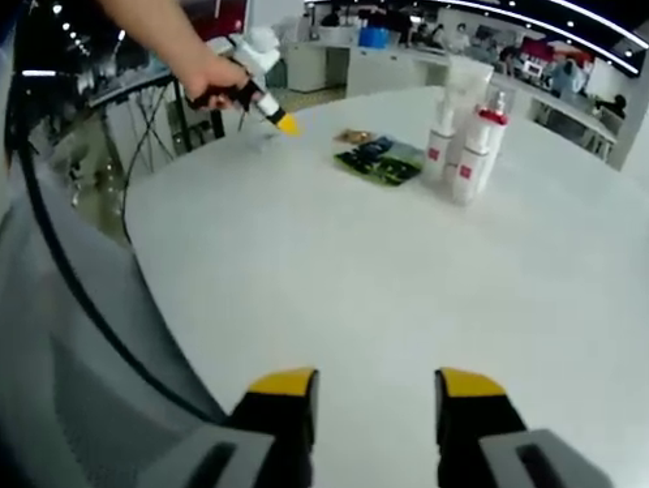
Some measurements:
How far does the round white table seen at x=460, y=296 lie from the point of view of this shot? 226 mm
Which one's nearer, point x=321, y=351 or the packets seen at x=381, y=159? Point x=321, y=351
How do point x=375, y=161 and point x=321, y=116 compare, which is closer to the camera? Point x=375, y=161
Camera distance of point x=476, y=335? 196 mm
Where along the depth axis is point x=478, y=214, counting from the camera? 312 mm
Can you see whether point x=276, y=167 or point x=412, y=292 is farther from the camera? Point x=276, y=167
